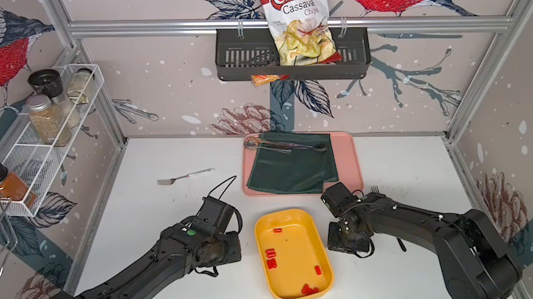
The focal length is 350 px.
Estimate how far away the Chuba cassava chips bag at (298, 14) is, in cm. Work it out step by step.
Edges: (268, 21), (329, 7)
Physical size ≈ 16.0 cm
Size in pixels = √((329 − 268)² + (21 − 7)²) = 63 px
Distance from the camera = focal length × physical size ÷ size in pixels = 350 × 16.0 ÷ 63 = 88.9 cm
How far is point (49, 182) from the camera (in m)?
0.722
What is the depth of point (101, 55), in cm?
103.1
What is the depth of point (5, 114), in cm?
76.7
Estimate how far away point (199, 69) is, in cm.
109.2
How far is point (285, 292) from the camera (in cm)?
87.4
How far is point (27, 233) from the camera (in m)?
0.816
